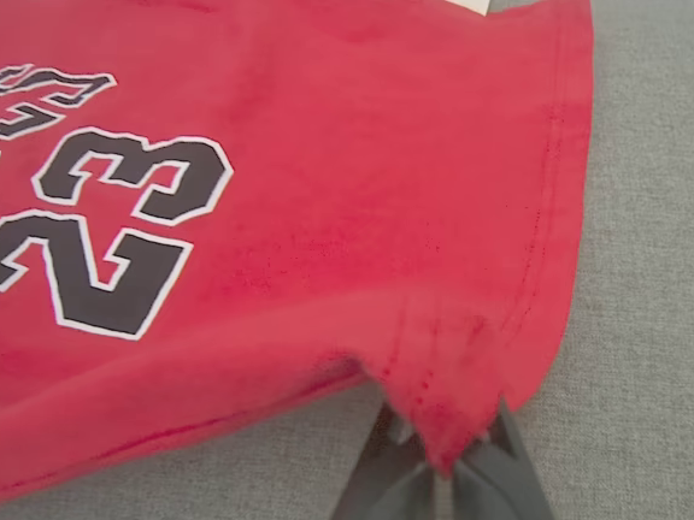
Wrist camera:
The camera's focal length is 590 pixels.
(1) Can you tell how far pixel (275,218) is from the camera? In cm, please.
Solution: 25.1 cm
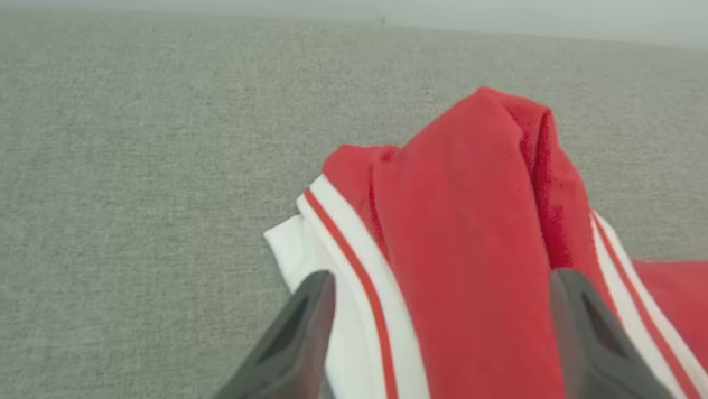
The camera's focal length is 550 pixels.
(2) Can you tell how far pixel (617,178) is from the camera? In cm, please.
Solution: 27.0 cm
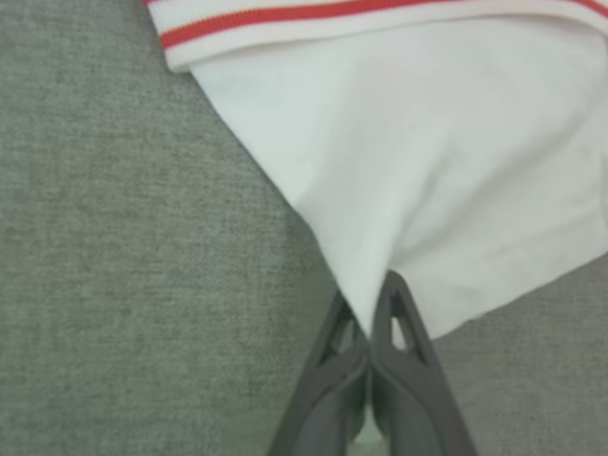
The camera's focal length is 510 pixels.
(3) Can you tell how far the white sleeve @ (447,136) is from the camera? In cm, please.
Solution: 12.0 cm
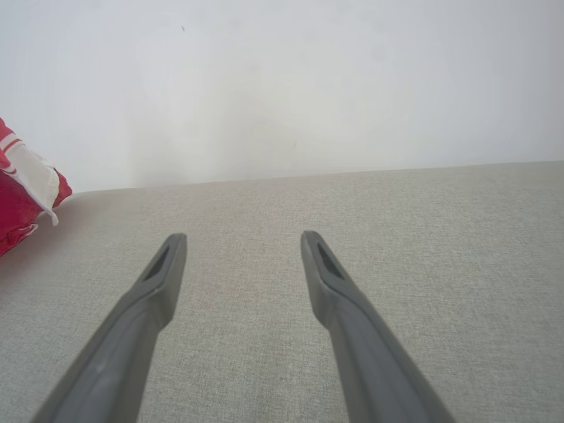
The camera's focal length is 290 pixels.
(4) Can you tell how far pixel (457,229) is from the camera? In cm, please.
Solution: 30.8 cm
